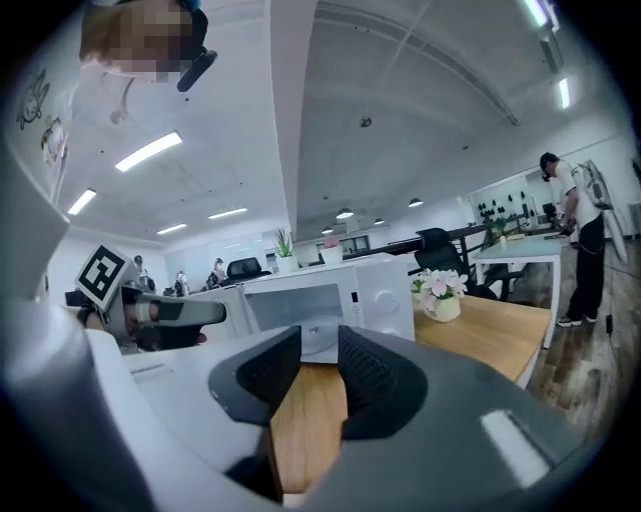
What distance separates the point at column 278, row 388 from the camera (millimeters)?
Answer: Roughly 71mm
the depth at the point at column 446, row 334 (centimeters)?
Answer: Roughly 32.3cm
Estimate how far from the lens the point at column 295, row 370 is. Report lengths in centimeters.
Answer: Roughly 9.0cm
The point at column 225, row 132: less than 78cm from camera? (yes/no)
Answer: No
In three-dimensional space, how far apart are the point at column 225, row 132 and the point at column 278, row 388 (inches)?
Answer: Roughly 120.6in
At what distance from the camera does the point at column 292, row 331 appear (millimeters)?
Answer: Roughly 91mm
